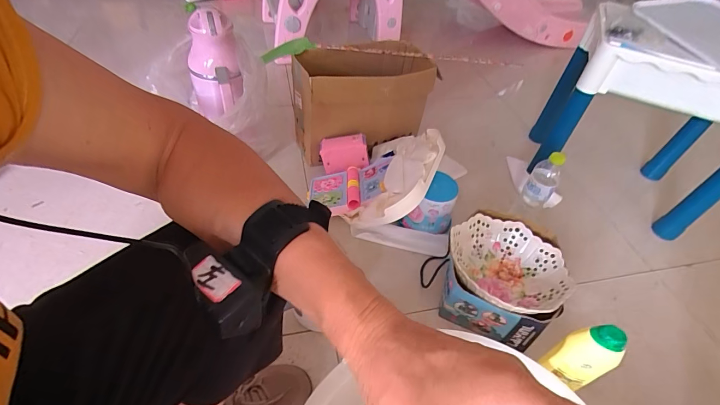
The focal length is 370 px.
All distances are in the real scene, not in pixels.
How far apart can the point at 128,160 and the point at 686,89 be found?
1.008 meters

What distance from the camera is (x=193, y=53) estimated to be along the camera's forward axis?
78.0cm

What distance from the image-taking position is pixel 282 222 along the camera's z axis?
0.248 metres

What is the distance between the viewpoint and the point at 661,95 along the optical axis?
0.794 meters

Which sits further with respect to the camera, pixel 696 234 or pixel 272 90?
pixel 272 90

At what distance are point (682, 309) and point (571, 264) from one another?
231mm

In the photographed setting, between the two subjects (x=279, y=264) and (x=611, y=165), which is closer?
(x=279, y=264)

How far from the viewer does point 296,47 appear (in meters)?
1.040

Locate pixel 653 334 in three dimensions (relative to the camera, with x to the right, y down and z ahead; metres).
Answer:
(0.622, 0.280, 0.773)

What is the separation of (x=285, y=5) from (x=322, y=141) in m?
0.627

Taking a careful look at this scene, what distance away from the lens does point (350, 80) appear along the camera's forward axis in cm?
85.7

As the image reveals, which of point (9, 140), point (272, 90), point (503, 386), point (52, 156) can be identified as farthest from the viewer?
point (272, 90)

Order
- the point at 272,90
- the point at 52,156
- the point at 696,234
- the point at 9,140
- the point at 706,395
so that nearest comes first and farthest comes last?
the point at 9,140, the point at 52,156, the point at 706,395, the point at 696,234, the point at 272,90

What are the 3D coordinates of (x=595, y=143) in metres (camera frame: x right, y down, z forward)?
(0.784, -0.196, 1.218)

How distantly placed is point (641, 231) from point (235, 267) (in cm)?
115.6

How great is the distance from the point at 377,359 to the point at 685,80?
928 millimetres

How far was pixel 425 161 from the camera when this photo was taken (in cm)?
87.4

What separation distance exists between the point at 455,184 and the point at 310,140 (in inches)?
16.52

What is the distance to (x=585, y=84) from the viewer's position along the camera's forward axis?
0.841 metres

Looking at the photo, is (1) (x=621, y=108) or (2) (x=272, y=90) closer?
(1) (x=621, y=108)

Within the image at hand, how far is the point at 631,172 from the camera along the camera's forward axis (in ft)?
3.895

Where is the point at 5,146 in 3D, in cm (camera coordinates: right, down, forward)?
(-19.2, -3.0, 19.8)

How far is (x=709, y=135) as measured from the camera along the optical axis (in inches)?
39.69
